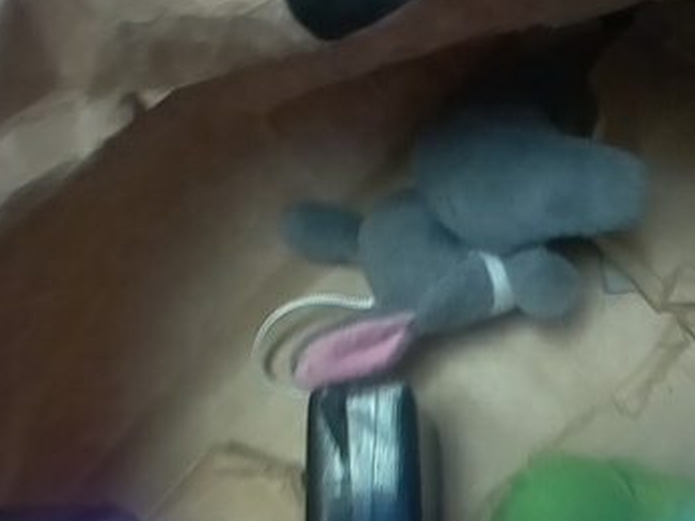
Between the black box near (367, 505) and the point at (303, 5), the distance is nine centimetres.
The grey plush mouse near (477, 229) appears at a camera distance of fourteen centimetres.
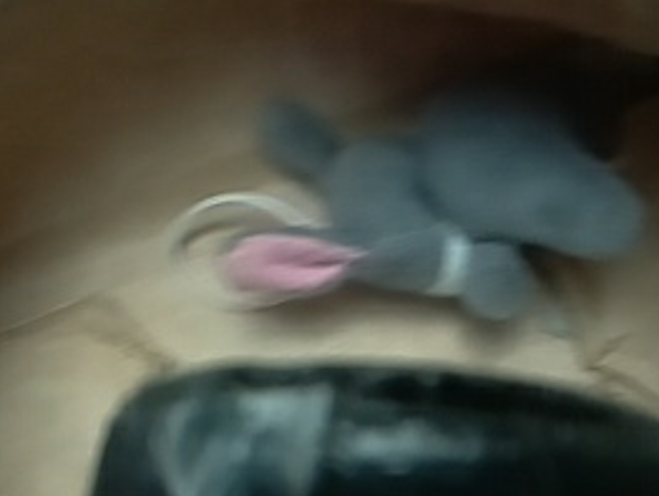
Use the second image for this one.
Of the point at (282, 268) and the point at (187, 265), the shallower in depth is the point at (282, 268).
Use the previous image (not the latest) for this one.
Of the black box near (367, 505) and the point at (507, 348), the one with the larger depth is the point at (507, 348).
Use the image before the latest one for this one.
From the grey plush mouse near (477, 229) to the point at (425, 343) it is five centimetres.
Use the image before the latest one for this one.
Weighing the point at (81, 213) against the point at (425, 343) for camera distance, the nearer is the point at (81, 213).
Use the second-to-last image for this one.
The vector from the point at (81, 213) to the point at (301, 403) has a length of seven centimetres.
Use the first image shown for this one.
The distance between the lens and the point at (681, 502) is fourteen centimetres.
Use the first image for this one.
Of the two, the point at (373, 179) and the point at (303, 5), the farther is the point at (373, 179).
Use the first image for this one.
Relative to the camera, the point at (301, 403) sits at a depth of seventeen centimetres.
